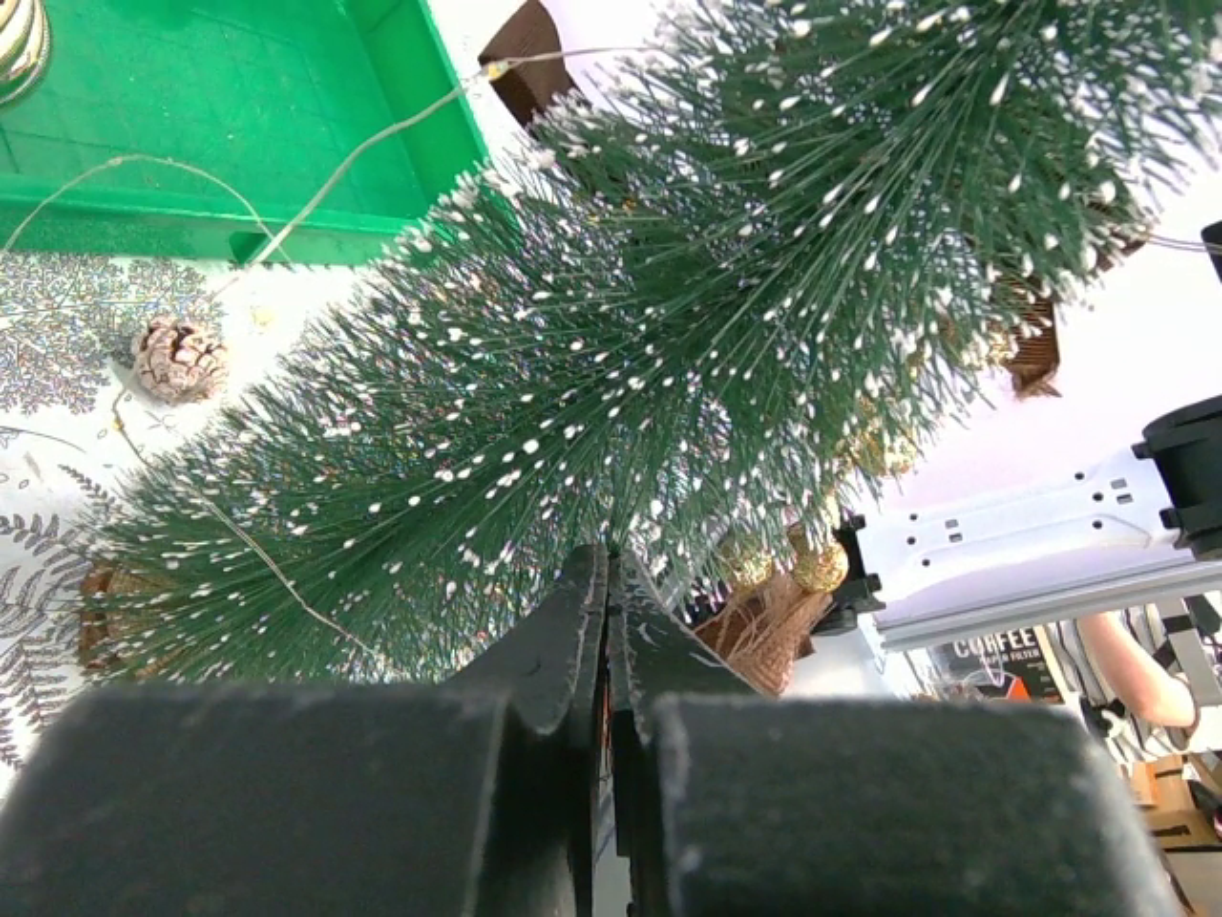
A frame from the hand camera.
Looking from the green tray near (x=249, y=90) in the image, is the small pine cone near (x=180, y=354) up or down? down
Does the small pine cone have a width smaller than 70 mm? yes
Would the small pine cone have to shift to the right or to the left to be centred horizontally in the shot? right
